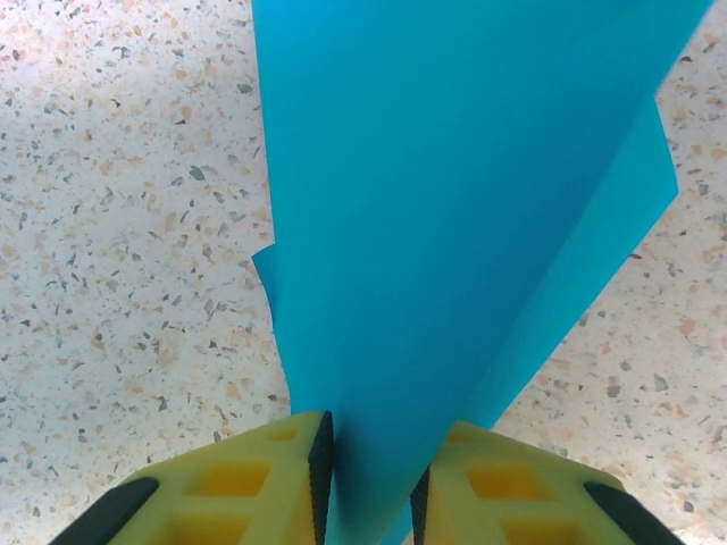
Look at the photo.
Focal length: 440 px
Can you tell me which is farther away, pixel 93,65 or pixel 620,409?

pixel 93,65

Say the depth of the sheet located at 454,204.

roughly 3.8 inches

What depth would a depth sensor at the camera report for pixel 304,309?

roughly 4.3 inches

what depth is pixel 694,95 at

roughly 4.0 inches

